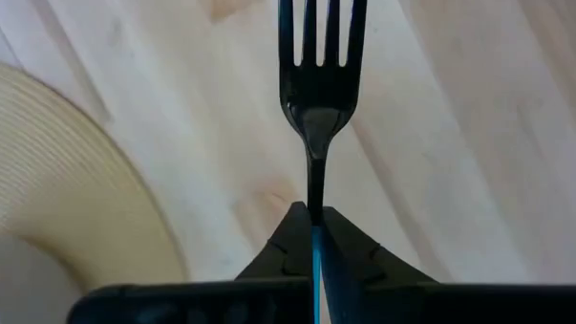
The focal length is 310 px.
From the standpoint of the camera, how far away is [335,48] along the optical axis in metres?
0.092

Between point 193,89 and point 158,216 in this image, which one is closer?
point 193,89

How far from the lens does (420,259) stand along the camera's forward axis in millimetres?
168

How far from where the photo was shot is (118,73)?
190 mm

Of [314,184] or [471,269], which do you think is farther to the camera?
[471,269]

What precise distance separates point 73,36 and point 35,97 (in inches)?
1.99

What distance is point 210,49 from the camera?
0.570ft

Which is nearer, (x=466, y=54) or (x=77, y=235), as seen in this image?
(x=466, y=54)

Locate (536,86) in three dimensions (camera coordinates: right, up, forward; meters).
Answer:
(0.115, 0.035, 0.142)

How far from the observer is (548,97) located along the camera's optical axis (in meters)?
0.141

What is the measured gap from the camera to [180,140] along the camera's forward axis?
18.8cm

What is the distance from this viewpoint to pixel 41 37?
197 mm

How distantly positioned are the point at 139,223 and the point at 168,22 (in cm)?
12.7

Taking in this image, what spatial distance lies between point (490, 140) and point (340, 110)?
0.324ft

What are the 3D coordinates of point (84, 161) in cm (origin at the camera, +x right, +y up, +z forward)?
(-13.5, 0.1, 20.4)

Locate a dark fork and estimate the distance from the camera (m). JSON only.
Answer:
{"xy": [316, 77], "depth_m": 0.094}

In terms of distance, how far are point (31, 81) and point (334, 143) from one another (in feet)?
0.668

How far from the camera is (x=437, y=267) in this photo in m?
0.167
